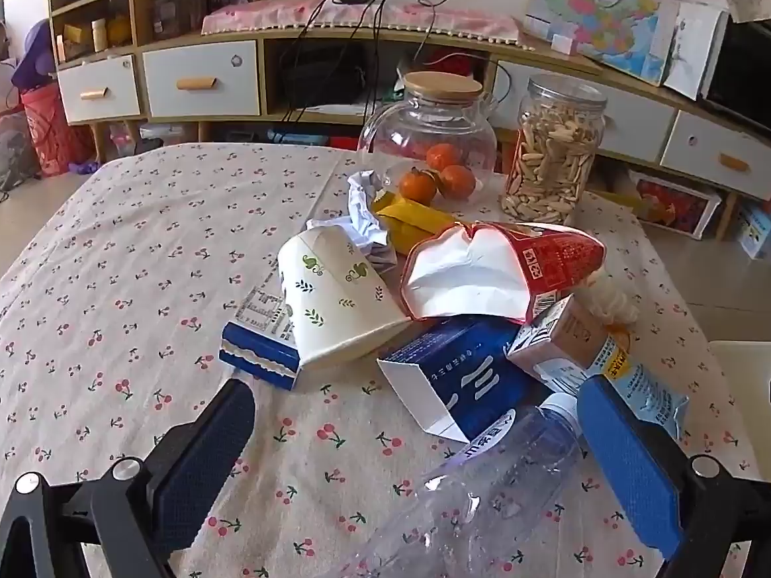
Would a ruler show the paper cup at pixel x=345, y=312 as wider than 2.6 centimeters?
yes
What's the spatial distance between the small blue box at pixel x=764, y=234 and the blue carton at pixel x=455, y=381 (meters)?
1.395 meters
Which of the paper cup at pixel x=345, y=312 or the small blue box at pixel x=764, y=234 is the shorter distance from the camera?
the paper cup
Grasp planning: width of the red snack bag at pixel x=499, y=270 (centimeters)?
5.4 centimeters
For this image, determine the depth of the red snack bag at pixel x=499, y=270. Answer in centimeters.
23.0 centimeters
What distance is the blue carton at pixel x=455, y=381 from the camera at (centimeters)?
22.1 centimeters
